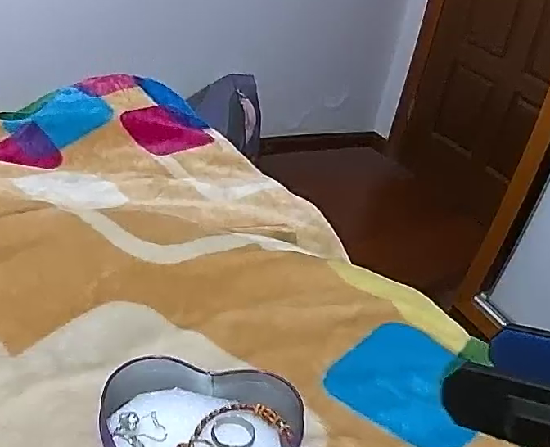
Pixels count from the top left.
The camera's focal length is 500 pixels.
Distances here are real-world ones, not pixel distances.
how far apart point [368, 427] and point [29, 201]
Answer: around 0.295 meters
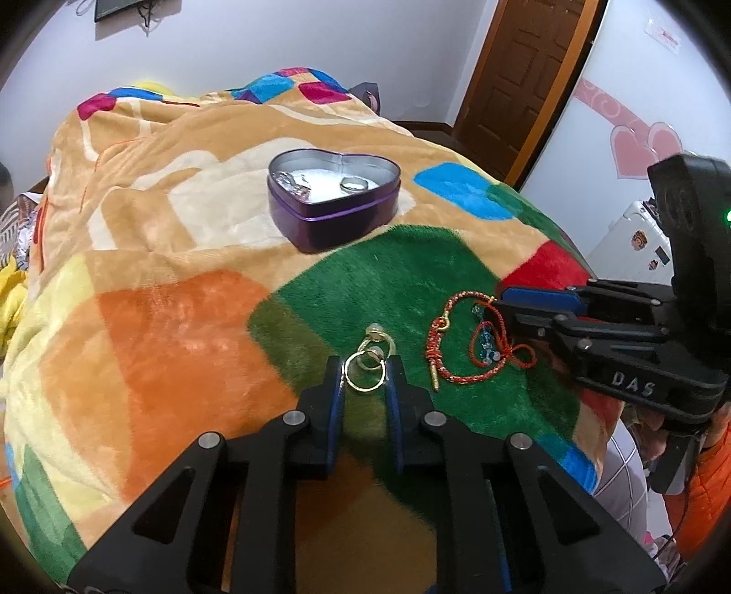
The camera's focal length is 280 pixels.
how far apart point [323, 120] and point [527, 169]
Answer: around 1.058 meters
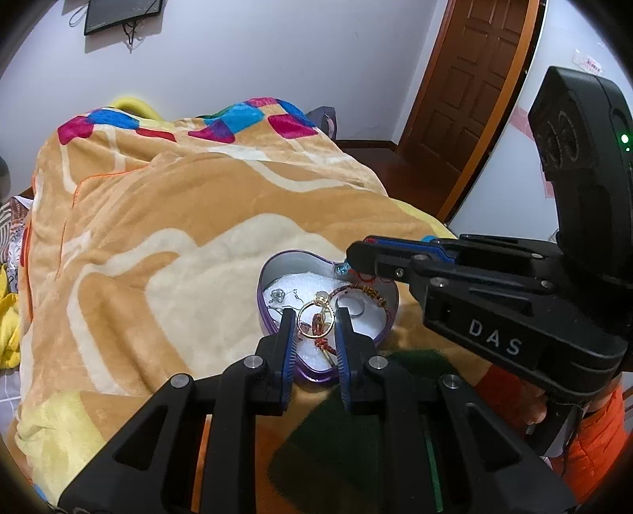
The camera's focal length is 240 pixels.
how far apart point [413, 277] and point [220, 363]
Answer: around 0.130 meters
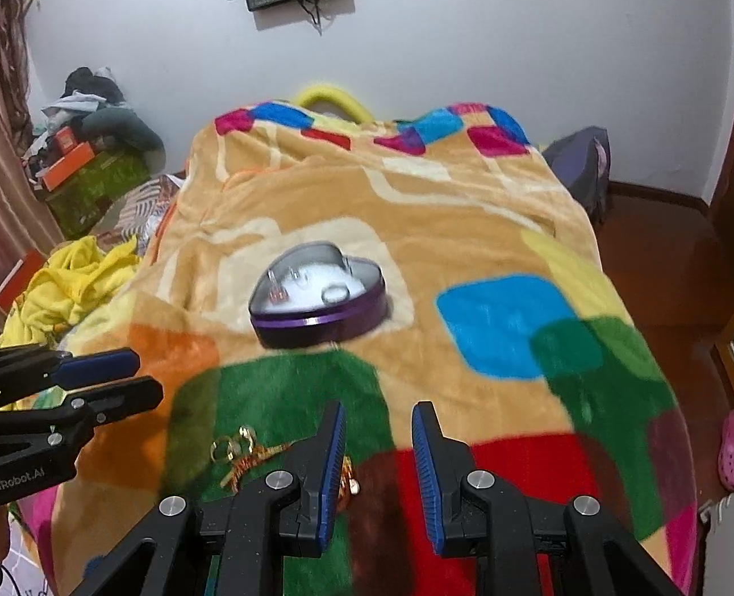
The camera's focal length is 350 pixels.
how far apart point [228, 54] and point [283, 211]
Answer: around 1.365 meters
